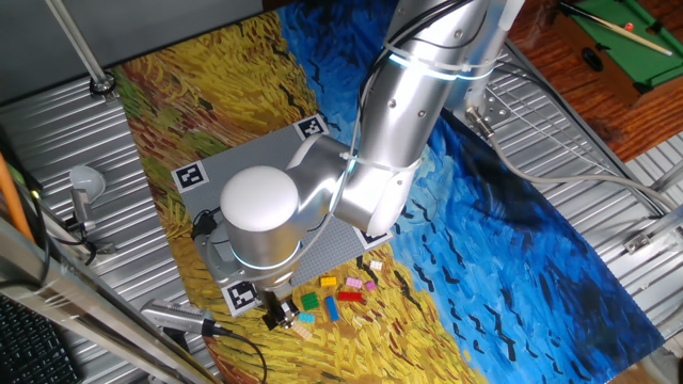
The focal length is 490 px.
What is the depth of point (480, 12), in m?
0.560
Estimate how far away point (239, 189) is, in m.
0.568
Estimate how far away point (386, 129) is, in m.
0.608
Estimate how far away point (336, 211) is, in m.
0.675
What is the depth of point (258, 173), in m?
0.579
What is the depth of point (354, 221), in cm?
66.9
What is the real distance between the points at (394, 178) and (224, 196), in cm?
21.4
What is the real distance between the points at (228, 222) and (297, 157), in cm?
12.7
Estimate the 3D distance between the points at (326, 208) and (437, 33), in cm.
26.6
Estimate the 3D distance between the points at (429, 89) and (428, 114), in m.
0.034
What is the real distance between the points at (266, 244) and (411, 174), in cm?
20.9
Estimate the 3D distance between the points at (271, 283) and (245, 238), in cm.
14.7
